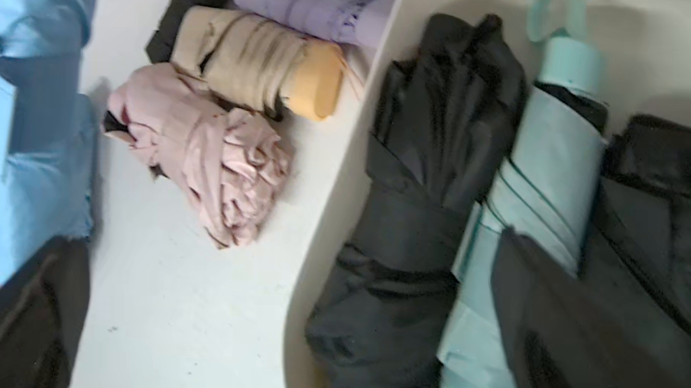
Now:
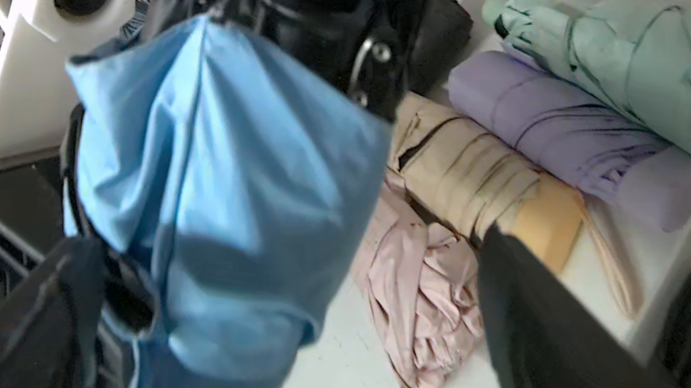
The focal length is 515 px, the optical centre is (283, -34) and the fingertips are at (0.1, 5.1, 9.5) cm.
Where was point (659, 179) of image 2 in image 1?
[381, 13]
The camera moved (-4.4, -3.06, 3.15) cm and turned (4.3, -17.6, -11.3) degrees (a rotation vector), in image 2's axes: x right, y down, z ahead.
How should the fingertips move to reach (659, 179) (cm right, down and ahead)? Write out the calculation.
Same point in image 1: (381, 13)
Lens distortion: small
Corrected for the turn = (381, 13) rotated by (-4.3, 17.6, 11.3) degrees = (545, 98)
Parallax in x = 545 - 659 = -114 px
Pixels from centre = 545 - 283 = 262 px
Depth = (focal length * move right - pixels from centre * move ahead) / parallax = (515 * (-4.4) - 262 * 3.15) / (-114) = (-2266 - 825.3) / (-114) = -3091.3 / (-114) = 27.1 cm
Right of the camera ~ 19.8 cm
Down from the camera ~ 10.5 cm
From the fingertips = (right, down, depth) - fingertips = (19.8, 10.5, 27.1) - (0.1, 5.1, 9.5) = (19.7, 5.4, 17.6) cm
Would closing now pinch that exact spot? no
